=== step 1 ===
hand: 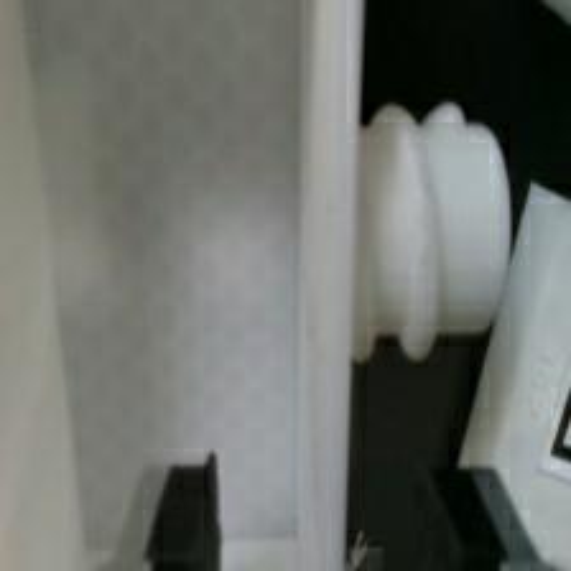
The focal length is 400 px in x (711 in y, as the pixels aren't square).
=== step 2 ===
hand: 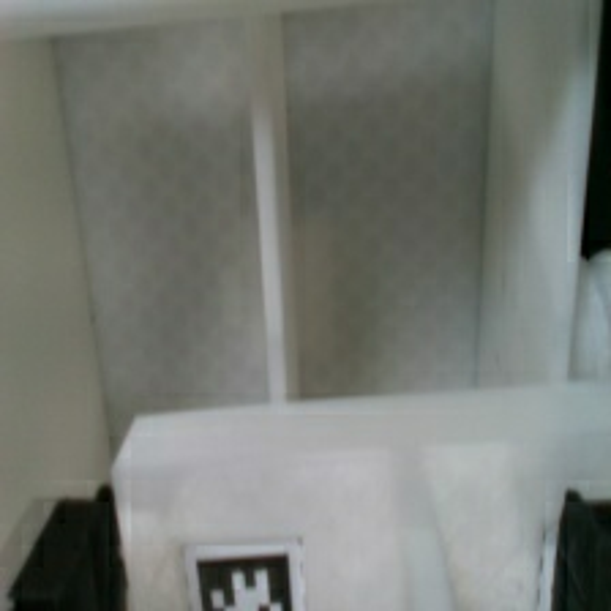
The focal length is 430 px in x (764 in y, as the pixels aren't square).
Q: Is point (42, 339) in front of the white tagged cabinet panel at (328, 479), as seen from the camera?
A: no
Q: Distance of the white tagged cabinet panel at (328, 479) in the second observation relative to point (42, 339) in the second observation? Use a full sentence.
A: Point (42, 339) in the second observation and the white tagged cabinet panel at (328, 479) in the second observation sit about 8.7 centimetres from each other.
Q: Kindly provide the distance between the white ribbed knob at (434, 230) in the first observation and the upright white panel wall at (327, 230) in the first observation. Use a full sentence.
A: The Euclidean distance from the white ribbed knob at (434, 230) in the first observation to the upright white panel wall at (327, 230) in the first observation measures 1.7 centimetres.
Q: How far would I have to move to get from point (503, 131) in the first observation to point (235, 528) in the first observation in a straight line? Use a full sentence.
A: From point (503, 131) in the first observation to point (235, 528) in the first observation it is 9.0 centimetres.
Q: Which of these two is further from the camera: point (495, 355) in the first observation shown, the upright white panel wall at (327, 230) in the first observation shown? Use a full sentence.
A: For point (495, 355) in the first observation shown versus the upright white panel wall at (327, 230) in the first observation shown, the deeper object is point (495, 355) in the first observation shown.
